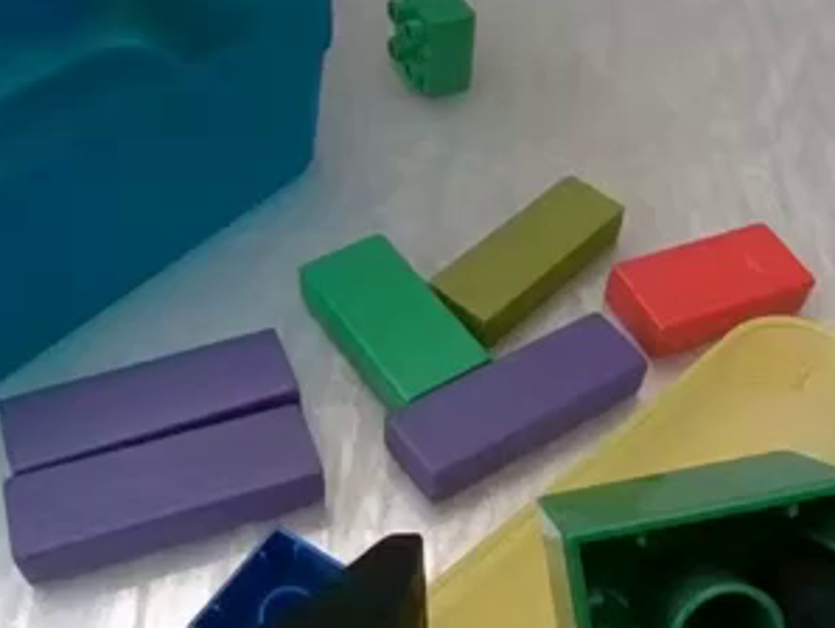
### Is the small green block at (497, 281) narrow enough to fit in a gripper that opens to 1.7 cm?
no

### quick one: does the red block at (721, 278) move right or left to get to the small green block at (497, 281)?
left

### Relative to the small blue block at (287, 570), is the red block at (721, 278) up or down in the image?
up

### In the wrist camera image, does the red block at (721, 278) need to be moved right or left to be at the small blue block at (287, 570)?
left

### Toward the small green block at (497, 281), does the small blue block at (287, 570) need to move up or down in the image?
up

